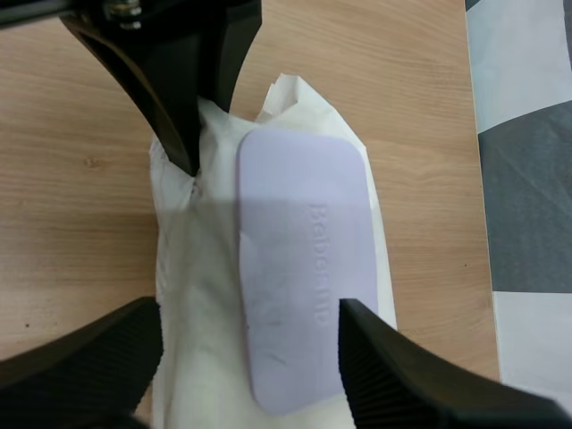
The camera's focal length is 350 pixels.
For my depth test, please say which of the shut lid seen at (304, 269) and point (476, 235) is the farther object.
Point (476, 235), I'd say.
